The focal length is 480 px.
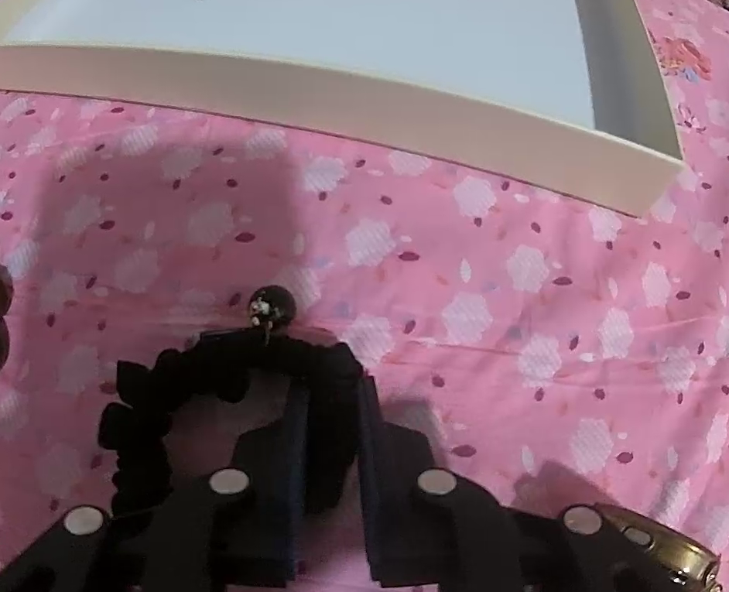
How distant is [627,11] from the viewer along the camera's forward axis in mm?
178

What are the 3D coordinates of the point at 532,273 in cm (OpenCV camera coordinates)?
(5.4, -0.7, 14.7)

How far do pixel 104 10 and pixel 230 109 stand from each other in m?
0.14

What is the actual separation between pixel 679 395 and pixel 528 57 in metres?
0.16

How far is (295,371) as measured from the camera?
4.89 inches

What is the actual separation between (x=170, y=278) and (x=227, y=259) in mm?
19

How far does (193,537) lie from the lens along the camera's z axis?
0.207 feet

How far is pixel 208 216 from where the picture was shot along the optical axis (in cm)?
15.0

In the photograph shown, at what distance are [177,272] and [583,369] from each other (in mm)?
129

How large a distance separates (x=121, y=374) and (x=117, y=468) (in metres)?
0.03

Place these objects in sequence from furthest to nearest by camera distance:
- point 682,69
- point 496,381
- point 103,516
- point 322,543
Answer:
point 682,69
point 496,381
point 322,543
point 103,516

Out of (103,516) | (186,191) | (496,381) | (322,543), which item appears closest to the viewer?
(103,516)

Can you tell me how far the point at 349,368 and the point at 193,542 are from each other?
69 mm

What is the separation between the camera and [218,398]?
12.6cm

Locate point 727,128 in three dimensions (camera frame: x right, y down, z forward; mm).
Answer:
(192, -82, 183)

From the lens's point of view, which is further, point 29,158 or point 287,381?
point 29,158

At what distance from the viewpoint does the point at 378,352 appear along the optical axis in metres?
0.13

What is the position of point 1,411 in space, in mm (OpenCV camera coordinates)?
(-114, 39, 116)

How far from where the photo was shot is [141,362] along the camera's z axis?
12.8cm

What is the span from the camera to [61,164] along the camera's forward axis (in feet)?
0.52

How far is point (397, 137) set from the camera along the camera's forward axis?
6.25 inches

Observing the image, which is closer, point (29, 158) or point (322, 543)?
point (322, 543)

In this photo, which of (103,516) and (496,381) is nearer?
(103,516)
